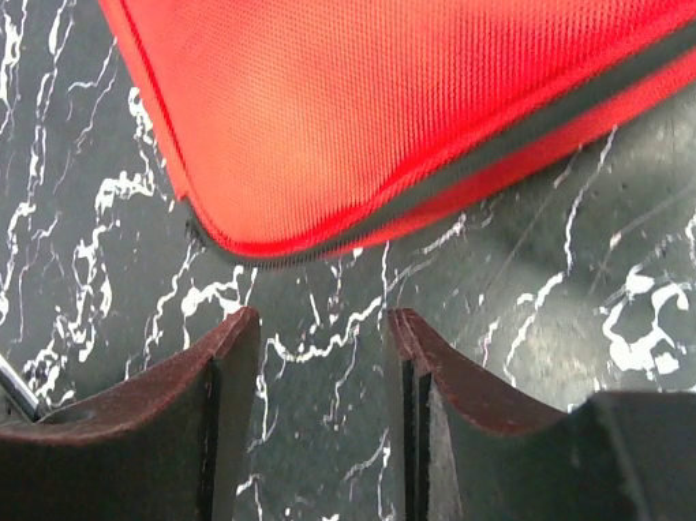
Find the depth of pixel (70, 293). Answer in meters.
That's 0.418m.
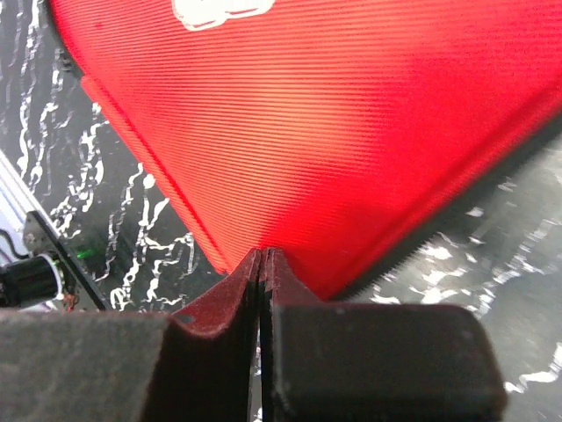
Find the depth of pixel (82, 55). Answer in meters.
That's 0.188m.
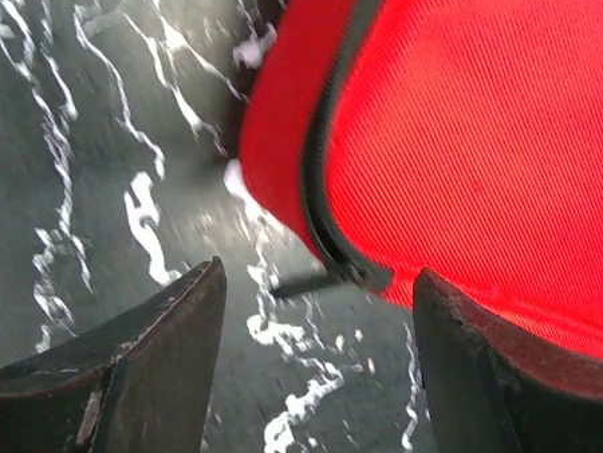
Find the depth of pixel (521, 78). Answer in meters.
That's 0.172m.
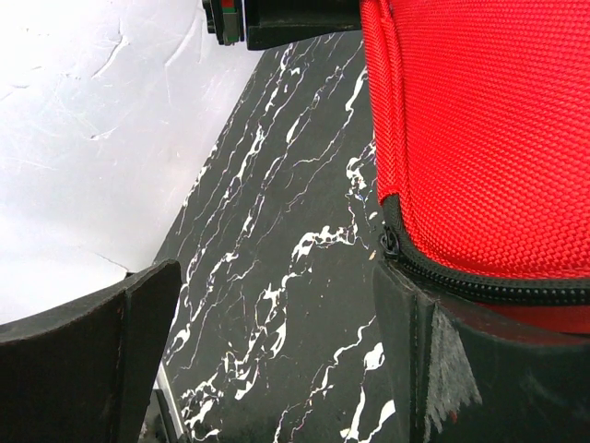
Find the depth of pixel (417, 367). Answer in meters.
That's 0.100m.
